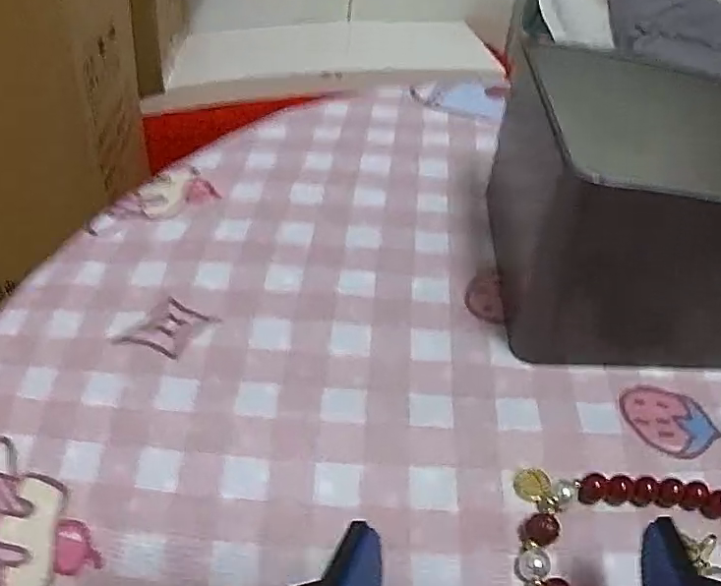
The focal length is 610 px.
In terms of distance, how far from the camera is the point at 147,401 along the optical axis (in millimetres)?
164

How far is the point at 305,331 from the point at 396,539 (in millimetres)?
70

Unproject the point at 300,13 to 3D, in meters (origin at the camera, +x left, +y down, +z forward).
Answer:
(0.161, -0.615, 1.248)

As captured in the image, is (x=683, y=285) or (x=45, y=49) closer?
(x=683, y=285)

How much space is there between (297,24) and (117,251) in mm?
1192

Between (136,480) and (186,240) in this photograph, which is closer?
(136,480)

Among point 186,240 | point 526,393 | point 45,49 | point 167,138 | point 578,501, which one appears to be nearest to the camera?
point 578,501

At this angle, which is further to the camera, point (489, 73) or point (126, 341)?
point (489, 73)

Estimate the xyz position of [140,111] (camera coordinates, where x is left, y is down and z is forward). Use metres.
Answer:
(0.403, -0.325, 1.005)

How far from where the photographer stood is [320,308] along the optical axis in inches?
7.49

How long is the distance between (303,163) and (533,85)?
0.358 ft

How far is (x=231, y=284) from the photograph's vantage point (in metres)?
0.197

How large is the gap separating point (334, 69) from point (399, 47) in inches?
6.78

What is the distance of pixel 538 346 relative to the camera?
0.170 meters

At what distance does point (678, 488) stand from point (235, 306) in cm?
14.1

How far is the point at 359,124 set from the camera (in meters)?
0.274

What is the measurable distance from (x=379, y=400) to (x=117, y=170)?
2.466ft

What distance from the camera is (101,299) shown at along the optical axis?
193 mm

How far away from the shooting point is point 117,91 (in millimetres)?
786

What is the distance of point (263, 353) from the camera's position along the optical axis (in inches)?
6.97

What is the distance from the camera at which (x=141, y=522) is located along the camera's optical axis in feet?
0.453

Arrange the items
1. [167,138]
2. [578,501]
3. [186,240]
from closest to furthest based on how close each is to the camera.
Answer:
[578,501], [186,240], [167,138]

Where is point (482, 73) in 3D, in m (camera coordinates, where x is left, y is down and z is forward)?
(-0.209, -0.417, 1.079)
